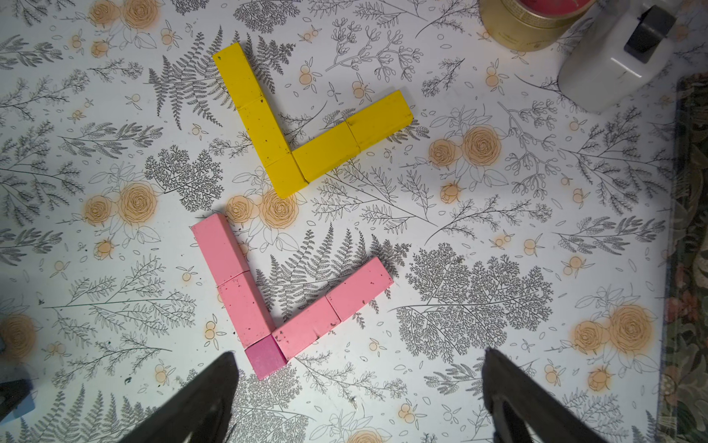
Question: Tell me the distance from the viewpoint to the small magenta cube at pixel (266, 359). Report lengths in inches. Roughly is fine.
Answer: 9 in

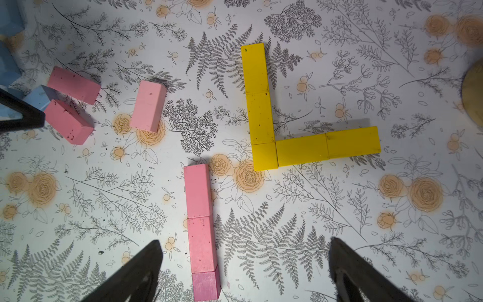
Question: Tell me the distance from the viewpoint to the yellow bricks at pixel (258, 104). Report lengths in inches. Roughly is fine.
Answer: 8 in

